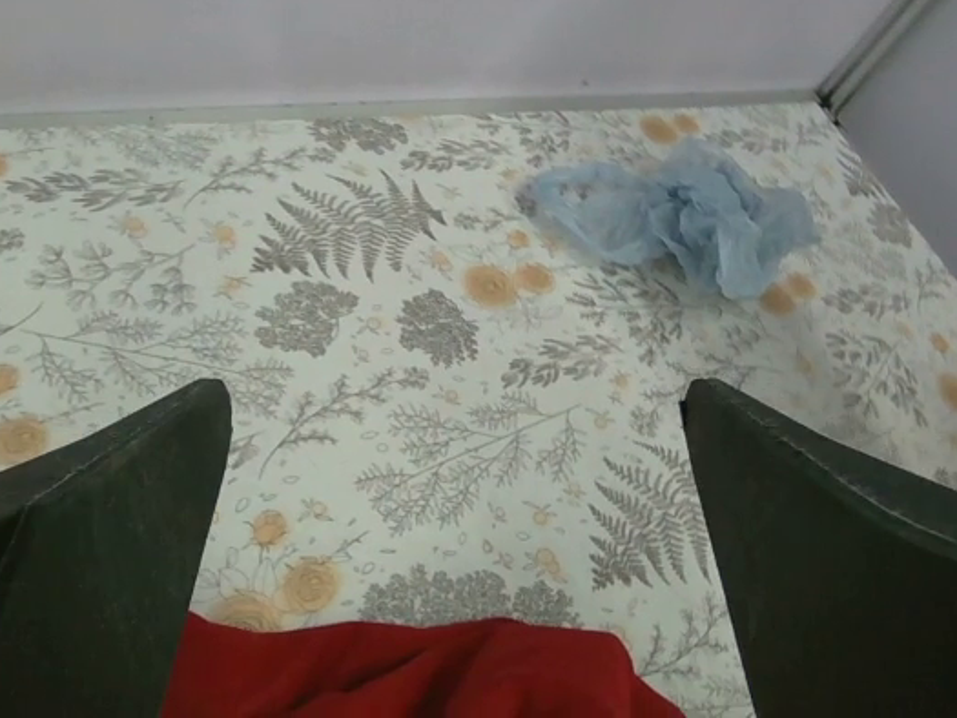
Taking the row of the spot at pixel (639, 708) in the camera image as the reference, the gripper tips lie above it.
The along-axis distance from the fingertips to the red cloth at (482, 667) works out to 0.8in.
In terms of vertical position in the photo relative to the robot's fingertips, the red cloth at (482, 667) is further down.
